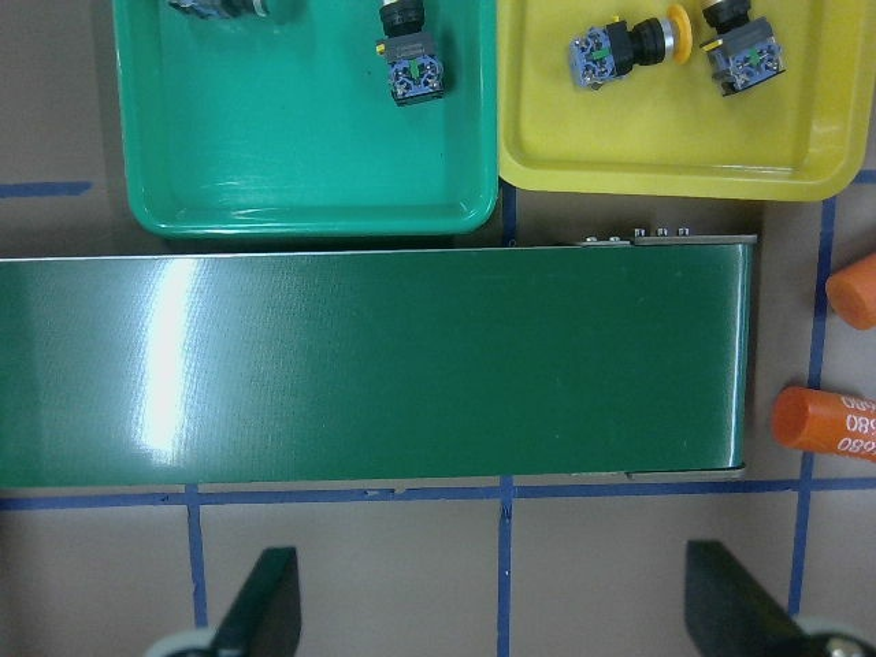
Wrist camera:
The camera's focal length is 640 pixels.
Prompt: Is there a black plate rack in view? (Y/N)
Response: N

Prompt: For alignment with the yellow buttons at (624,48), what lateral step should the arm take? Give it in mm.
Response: 108 mm right

